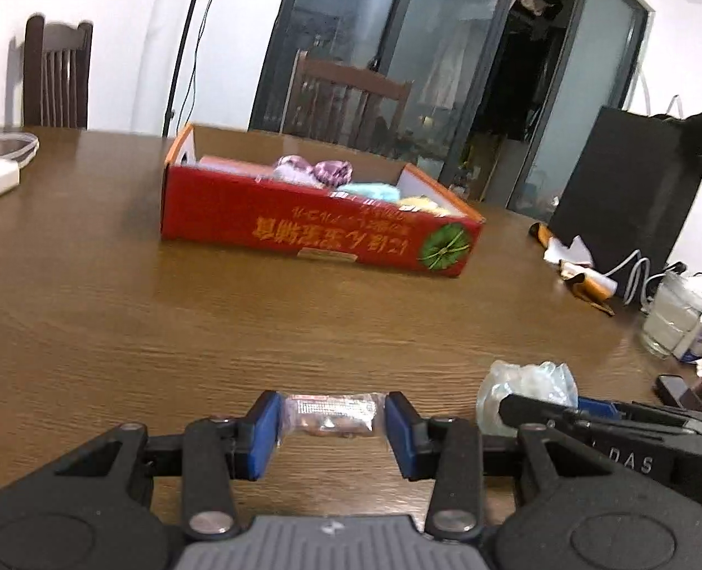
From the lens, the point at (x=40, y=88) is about 0.597 meters away.
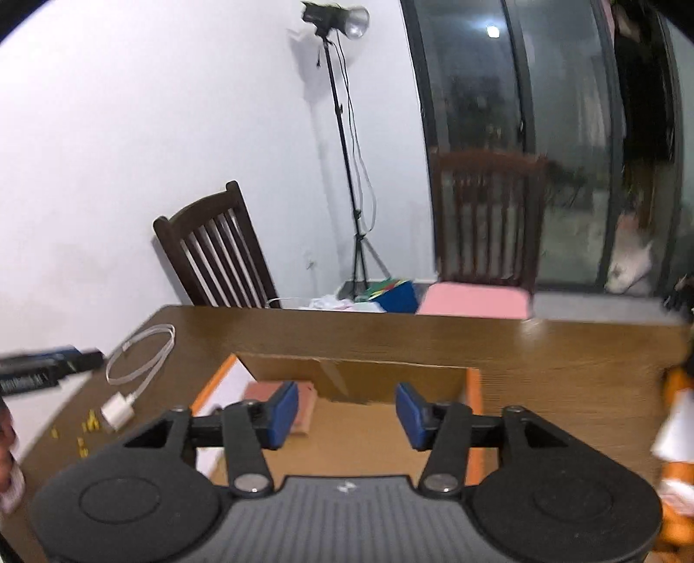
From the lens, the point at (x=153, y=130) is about 0.680 meters away.
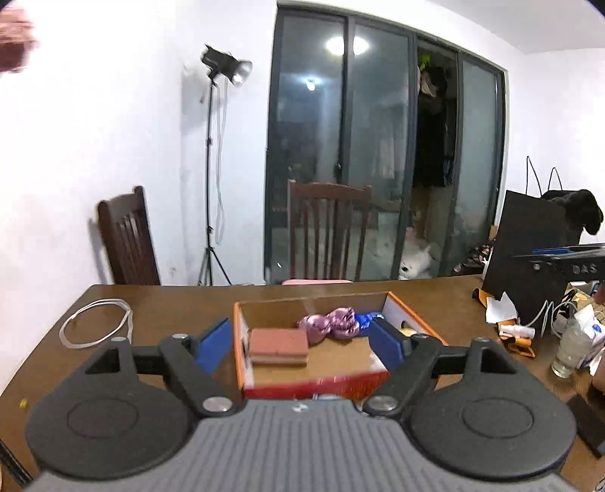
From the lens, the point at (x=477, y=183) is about 2.294 meters away.
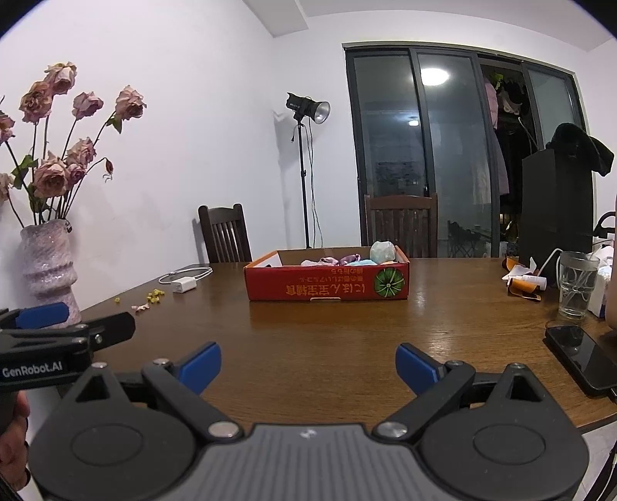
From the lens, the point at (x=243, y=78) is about 1.457 meters away.
